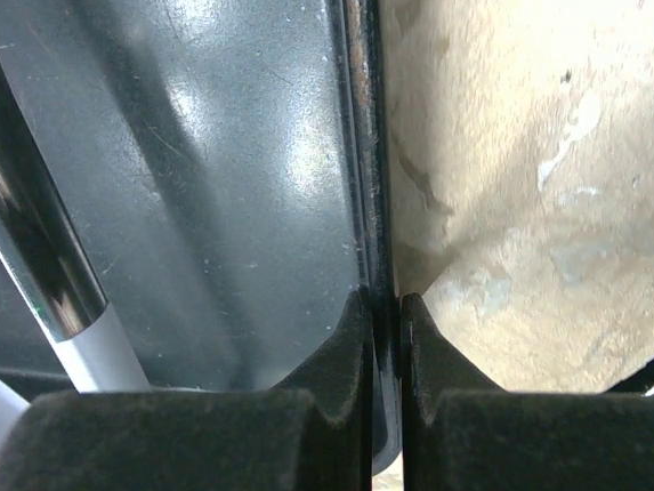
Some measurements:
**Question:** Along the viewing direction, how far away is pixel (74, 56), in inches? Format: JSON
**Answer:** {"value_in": 5.3}

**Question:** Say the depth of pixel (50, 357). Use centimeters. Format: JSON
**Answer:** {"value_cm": 21.5}

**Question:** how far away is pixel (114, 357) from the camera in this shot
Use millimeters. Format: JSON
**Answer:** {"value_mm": 137}

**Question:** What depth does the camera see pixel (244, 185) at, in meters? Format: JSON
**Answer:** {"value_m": 0.145}

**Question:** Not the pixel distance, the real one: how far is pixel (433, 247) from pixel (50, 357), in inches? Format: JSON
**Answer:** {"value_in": 6.6}

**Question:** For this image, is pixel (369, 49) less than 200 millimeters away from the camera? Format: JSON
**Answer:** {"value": true}

